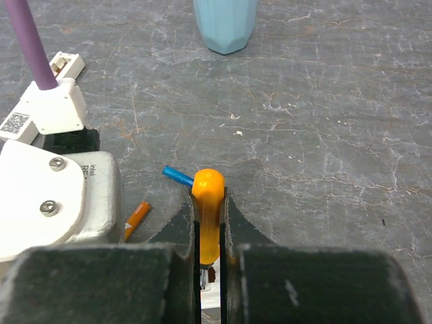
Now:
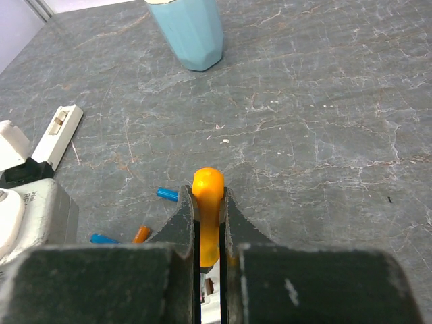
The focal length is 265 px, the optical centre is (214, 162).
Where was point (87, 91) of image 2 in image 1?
[91, 42]
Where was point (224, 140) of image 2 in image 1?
[237, 132]
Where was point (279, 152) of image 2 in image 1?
[290, 156]
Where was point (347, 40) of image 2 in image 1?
[369, 62]
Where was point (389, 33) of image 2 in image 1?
[406, 66]
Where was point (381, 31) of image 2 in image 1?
[400, 62]
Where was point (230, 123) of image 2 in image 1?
[246, 116]
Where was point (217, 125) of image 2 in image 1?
[232, 114]
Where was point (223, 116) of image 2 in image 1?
[240, 107]
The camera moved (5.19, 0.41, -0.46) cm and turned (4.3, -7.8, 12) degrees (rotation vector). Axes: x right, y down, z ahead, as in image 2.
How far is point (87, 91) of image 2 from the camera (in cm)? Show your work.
Match in image 1: (91, 42)
Lens distortion: small
Corrected for the turn = (91, 42) rotated by (-4.3, 7.8, -12) degrees = (117, 93)
Disparity in x = 117 − 87 = 30 px
Pixels from centre = 117 − 214 = -97 px
Depth = (focal length × move right − pixels from centre × move ahead) ÷ disparity = (265 × 5.19 − (-97) × (-0.46)) ÷ 30 = (1375.35 − 44.62) ÷ 30 = 1330.73 ÷ 30 = 44.4 cm
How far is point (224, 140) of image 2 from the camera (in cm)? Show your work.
Match in image 1: (237, 132)
Lens distortion: small
Corrected for the turn = (237, 132) rotated by (-4.3, 7.8, -12) degrees = (269, 144)
Disparity in x = 269 − 224 = 45 px
Pixels from centre = 269 − 214 = 55 px
Depth = (focal length × move right − pixels from centre × move ahead) ÷ disparity = (265 × 5.19 − 55 × (-0.46)) ÷ 45 = (1375.35 − (-25.3)) ÷ 45 = 1400.65 ÷ 45 = 31.1 cm
